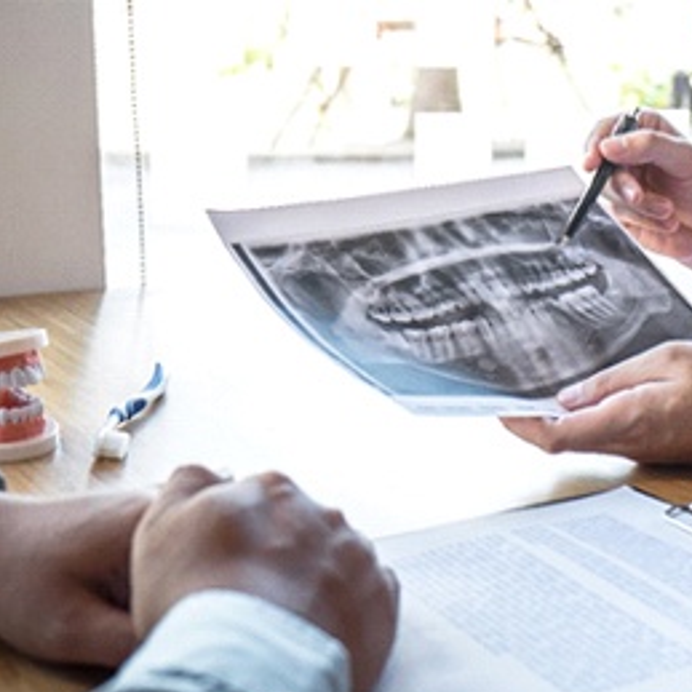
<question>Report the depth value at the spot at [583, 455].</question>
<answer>approximately 1.283 m</answer>
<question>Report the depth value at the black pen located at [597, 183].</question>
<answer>approximately 1.386 m</answer>
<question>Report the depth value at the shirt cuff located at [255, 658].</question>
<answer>approximately 0.882 m</answer>
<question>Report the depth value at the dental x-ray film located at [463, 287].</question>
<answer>approximately 1.311 m</answer>
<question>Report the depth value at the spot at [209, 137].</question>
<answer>approximately 1.886 m</answer>
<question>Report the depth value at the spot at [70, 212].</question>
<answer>approximately 1.697 m</answer>
